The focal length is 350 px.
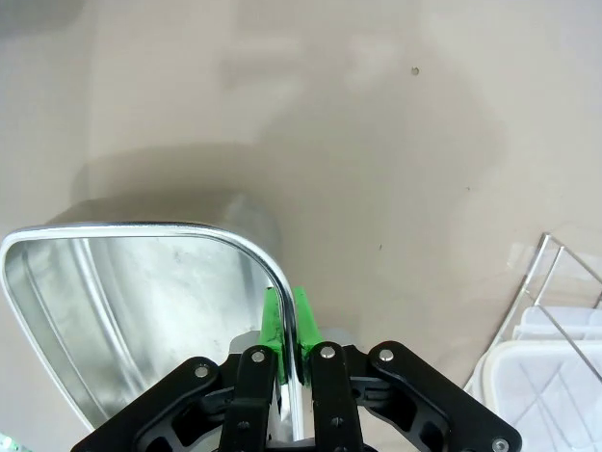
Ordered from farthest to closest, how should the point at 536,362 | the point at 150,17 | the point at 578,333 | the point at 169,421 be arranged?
the point at 578,333
the point at 536,362
the point at 150,17
the point at 169,421

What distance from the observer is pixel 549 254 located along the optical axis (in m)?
0.173

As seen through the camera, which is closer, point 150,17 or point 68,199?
point 150,17

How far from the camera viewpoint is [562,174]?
15.3 centimetres

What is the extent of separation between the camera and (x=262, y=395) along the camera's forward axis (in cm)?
8.6

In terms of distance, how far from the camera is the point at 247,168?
0.526 ft

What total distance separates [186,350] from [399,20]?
22.2 cm

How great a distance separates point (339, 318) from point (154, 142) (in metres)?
0.137

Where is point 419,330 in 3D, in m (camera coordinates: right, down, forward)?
(0.072, 0.063, 0.197)

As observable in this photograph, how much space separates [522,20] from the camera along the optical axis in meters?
0.123

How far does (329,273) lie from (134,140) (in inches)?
4.75

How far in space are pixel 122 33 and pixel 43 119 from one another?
0.068 metres

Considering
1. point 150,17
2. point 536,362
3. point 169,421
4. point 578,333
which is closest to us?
point 169,421

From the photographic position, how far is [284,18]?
132 millimetres

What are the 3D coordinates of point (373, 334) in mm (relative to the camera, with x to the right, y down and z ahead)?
(43, 65, 199)

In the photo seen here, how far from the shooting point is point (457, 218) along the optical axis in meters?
0.167

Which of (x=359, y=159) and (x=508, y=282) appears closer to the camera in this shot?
(x=359, y=159)

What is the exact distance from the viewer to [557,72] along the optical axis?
13.2cm

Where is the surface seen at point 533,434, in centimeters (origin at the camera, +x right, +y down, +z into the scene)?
(23.5, 20.7, 25.0)

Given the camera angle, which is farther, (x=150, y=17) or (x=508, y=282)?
(x=508, y=282)

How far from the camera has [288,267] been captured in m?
0.181

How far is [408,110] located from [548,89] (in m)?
0.079

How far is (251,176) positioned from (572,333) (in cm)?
24.8
